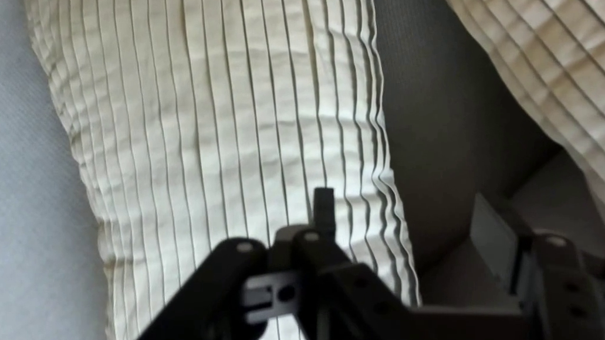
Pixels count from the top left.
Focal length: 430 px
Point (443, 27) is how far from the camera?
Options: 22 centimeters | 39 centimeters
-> 39 centimeters
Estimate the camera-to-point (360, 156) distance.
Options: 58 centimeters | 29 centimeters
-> 29 centimeters
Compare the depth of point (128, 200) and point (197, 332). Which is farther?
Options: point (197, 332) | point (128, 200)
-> point (128, 200)
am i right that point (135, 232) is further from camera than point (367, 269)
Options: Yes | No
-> Yes
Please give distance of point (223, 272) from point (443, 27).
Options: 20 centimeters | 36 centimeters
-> 36 centimeters
